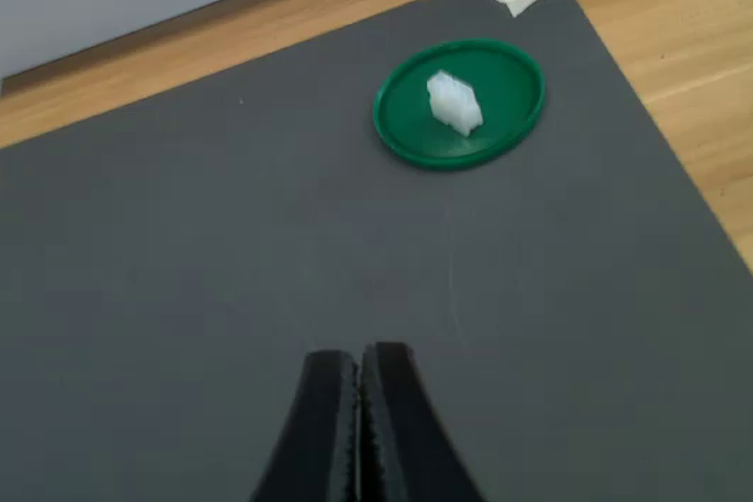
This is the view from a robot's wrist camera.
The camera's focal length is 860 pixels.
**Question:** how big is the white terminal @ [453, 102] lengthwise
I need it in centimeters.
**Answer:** 3.4 cm.

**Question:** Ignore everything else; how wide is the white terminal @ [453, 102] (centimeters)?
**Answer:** I'd say 2.3 cm.

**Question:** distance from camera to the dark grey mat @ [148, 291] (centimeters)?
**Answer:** It's 43.4 cm away.

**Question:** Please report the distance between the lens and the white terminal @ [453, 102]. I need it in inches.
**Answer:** I'd estimate 16.9 in.

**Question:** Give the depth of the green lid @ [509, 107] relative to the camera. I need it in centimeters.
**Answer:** It's about 43.5 cm away.

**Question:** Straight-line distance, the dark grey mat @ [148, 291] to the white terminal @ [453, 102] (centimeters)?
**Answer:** approx 18.0 cm

